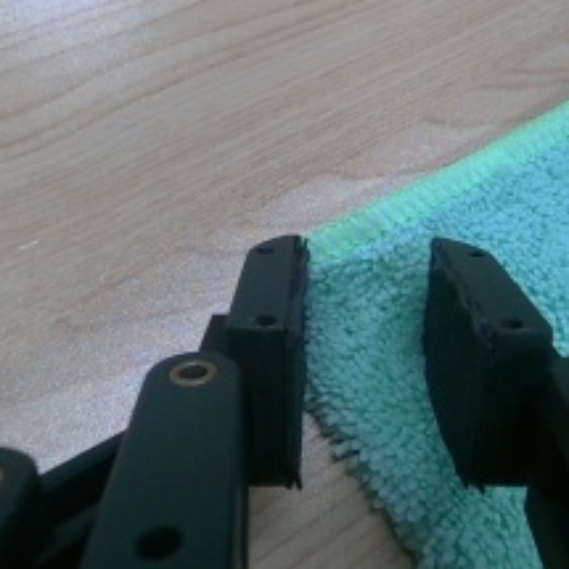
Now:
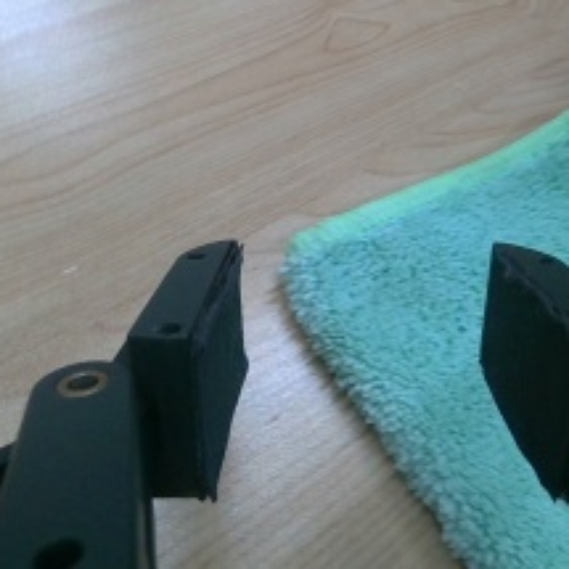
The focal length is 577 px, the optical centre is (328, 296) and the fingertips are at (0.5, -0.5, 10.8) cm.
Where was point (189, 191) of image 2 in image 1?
[190, 142]
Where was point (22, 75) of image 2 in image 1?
out of view
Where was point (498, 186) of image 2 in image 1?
[563, 160]
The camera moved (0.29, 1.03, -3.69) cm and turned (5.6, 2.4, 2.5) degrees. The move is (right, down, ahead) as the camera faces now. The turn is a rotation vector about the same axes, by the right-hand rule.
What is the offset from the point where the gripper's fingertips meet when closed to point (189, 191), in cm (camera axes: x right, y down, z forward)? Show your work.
In image 1: (190, 142)
Lens distortion: small
Without the rotation = (190, 142) rotated by (-5.6, -2.4, -2.5) degrees = (162, 206)
Parallax in x = 162 − 189 = -27 px
Pixels from centre = 162 − 328 = -166 px
Depth = (focal length × move right − pixels from centre × move ahead) ÷ parallax = (577 × 0.29 − (-166) × (-3.69)) ÷ (-27) = (167.33 − 612.54) ÷ (-27) = -445.21 ÷ (-27) = 16.5 cm
Right of the camera = (x − centre x) × depth ÷ focal length = (189 − 328) × 16.5 ÷ 577 = -4.0 cm
Down from the camera = (y − centre y) × depth ÷ focal length = (191 − 296) × 16.5 ÷ 577 = -3.0 cm
From the fingertips = (right, down, depth) − fingertips = (-4.0, -3.0, 16.5) − (0.5, -0.5, 10.8) = (-4.5, -2.5, 5.7) cm
Between the fingers? no
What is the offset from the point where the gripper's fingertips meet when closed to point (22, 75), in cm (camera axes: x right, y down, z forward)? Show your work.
In image 1: out of view, so can't triangulate
Depth ≈ 17.3 cm
Right of the camera = (x − centre x) × depth ÷ focal length = (22 − 328) × 17.3 ÷ 577 = -9.2 cm
Down from the camera = (y − centre y) × depth ÷ focal length = (75 − 296) × 17.3 ÷ 577 = -6.6 cm
From the fingertips = (right, down, depth) − fingertips = (-9.2, -6.6, 17.3) − (0.5, -0.5, 10.8) = (-9.7, -6.1, 6.5) cm
Between the fingers? no
